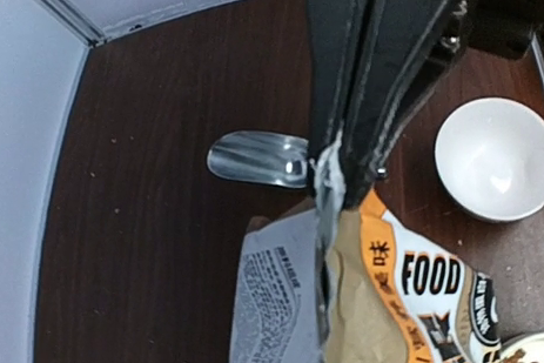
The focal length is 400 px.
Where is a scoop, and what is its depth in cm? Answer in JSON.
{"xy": [257, 159], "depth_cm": 38.2}
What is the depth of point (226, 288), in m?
0.420
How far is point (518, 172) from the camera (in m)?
0.350
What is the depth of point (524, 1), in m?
0.097
